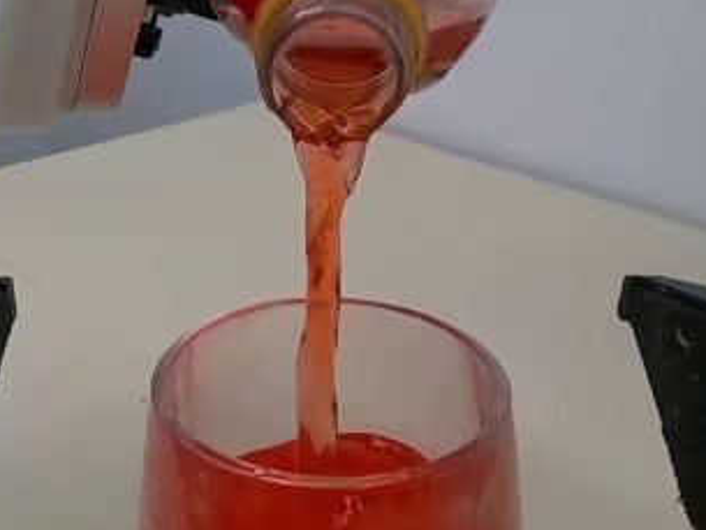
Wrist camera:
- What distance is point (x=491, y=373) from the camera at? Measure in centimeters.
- 17.0 centimeters
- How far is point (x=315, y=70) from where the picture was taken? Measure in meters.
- 0.168 meters
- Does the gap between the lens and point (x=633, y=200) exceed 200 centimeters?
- nope
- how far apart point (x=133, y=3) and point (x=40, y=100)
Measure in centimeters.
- 2.5 centimeters
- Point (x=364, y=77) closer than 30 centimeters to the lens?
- yep
